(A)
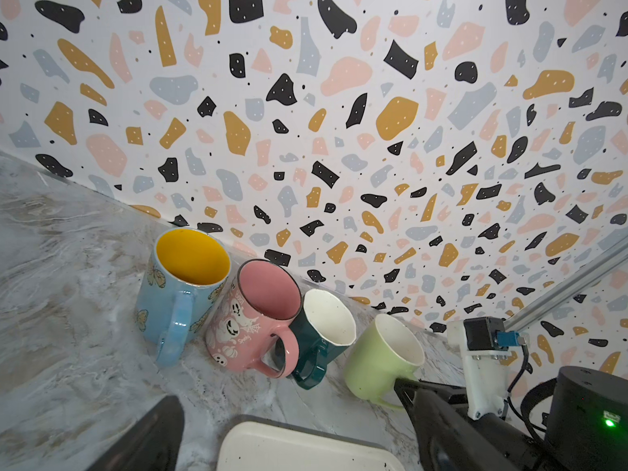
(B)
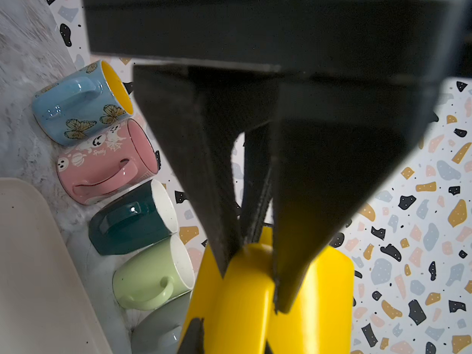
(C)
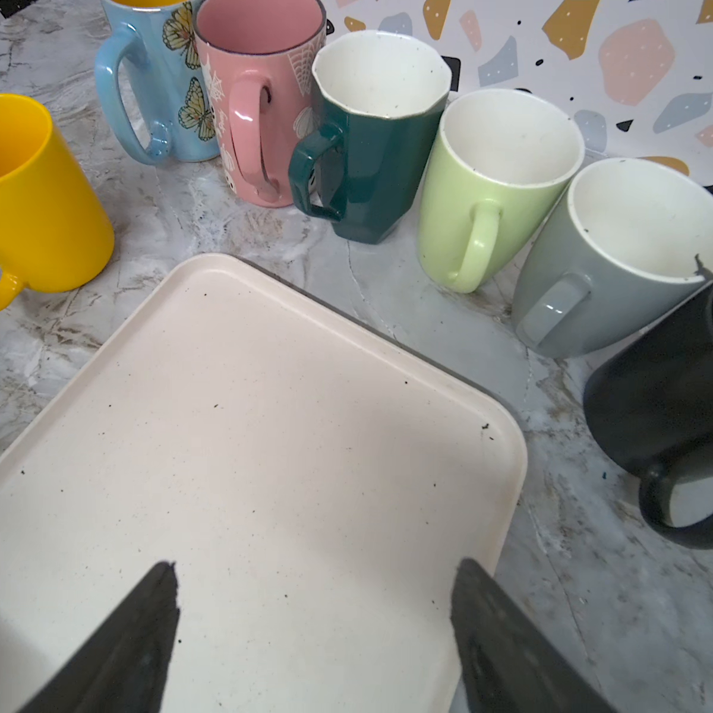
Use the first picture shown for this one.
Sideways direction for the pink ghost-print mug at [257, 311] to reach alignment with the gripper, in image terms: right.
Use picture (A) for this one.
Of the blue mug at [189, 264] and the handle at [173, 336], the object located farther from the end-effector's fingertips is the blue mug.
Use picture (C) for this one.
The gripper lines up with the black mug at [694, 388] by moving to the right.
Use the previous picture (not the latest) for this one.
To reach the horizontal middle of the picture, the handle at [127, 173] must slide right.
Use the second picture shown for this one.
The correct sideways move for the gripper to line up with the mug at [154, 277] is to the left.
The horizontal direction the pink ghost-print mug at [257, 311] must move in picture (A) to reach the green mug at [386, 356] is right.
